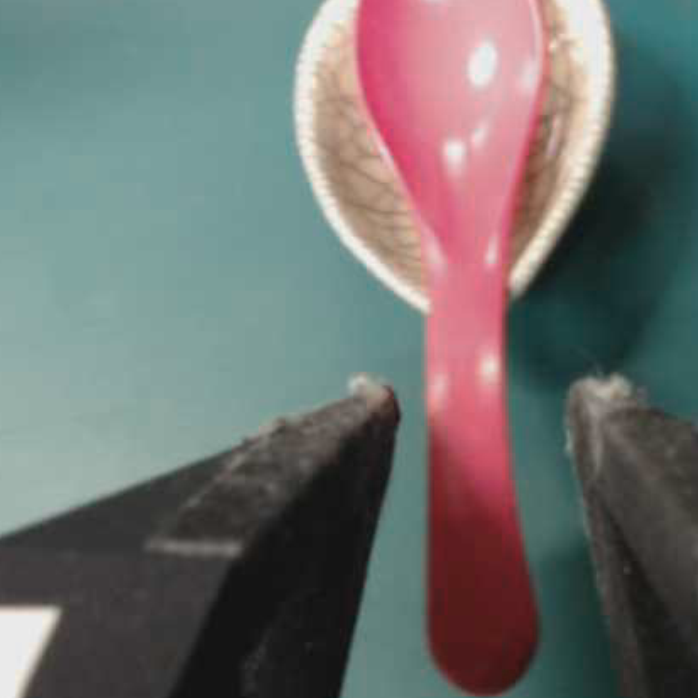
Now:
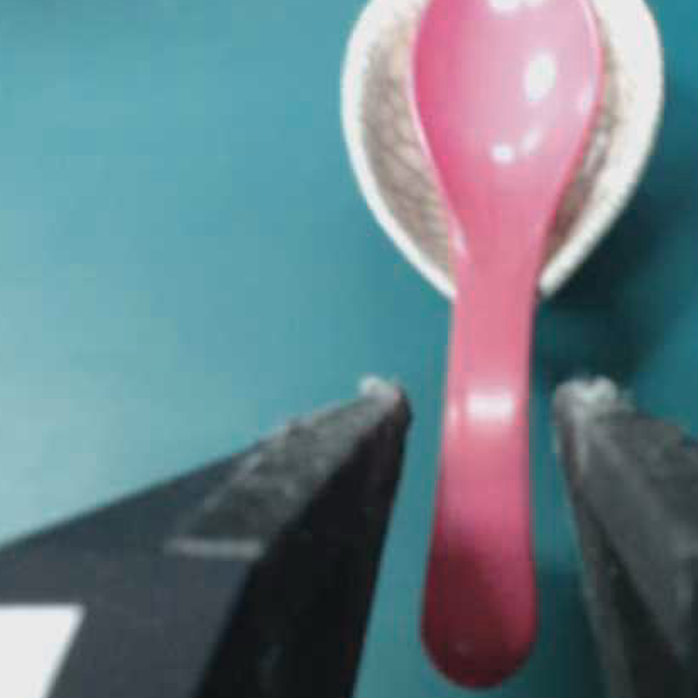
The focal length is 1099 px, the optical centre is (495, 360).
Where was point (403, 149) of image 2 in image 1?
[366, 163]
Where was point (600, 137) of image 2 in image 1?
[558, 120]
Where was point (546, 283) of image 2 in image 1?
[515, 281]
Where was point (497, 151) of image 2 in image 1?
[450, 150]
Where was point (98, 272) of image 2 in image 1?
[97, 332]
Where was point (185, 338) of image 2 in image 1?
[185, 384]
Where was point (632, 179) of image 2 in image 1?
[591, 160]
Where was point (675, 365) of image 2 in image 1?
[668, 338]
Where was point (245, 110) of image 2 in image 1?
[218, 147]
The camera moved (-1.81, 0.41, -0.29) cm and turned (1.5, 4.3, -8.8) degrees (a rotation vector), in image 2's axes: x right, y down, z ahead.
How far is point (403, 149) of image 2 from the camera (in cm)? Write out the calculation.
In image 1: (366, 163)
Lens distortion: small
With the camera's turn undone = (366, 163) rotated by (-1.5, -4.3, 8.8) degrees = (312, 167)
Disparity in x = 312 - 403 = -91 px
Pixels from centre = 312 - 495 = -183 px
Depth = (focal length · move right - pixels from centre · move ahead) / disparity = (1099 · (-1.81) - (-183) · (-0.29)) / (-91) = (-1989.19 - 53.07) / (-91) = -2042.26 / (-91) = 22.4 cm
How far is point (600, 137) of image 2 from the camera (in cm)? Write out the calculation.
In image 1: (558, 120)
Lens distortion: small
With the camera's turn undone = (558, 120) rotated by (-1.5, -4.3, 8.8) degrees = (509, 157)
Disparity in x = 509 - 600 = -91 px
Pixels from centre = 509 - 495 = 14 px
Depth = (focal length · move right - pixels from centre · move ahead) / disparity = (1099 · (-1.81) - 14 · (-0.29)) / (-91) = (-1989.19 - (-4.06)) / (-91) = -1985.13 / (-91) = 21.8 cm
